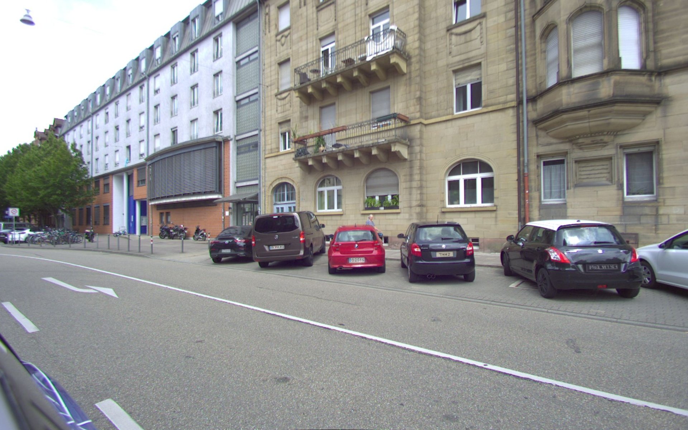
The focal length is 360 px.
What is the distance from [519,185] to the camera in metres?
12.9

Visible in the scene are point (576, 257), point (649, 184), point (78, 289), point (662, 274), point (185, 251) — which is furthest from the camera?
point (185, 251)

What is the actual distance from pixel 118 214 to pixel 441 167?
41.0 meters

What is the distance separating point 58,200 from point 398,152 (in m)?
40.3

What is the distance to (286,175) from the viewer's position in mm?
21360

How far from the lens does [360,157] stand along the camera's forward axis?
16279 mm

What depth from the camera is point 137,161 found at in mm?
36865

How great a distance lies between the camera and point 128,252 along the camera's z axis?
807 inches

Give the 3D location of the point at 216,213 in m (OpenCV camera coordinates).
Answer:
(-9.04, -0.02, 26.52)

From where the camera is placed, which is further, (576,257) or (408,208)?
(408,208)

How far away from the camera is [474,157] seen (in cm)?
1398

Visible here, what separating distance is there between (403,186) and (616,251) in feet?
31.1

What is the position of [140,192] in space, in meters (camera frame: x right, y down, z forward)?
(-20.09, -2.12, 36.25)

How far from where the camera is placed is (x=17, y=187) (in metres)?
43.6

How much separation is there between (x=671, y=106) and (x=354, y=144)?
35.6 ft

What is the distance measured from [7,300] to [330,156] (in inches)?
505

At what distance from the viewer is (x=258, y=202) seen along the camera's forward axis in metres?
23.1

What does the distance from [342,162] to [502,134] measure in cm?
746

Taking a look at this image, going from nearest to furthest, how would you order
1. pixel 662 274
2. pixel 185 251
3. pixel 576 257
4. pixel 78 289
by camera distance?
1. pixel 576 257
2. pixel 662 274
3. pixel 78 289
4. pixel 185 251

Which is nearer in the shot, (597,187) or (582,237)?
(582,237)

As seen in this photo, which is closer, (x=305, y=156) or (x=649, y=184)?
(x=649, y=184)

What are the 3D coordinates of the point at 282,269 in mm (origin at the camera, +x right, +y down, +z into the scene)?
(-1941, 1841, 12243)

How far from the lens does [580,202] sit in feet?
38.4
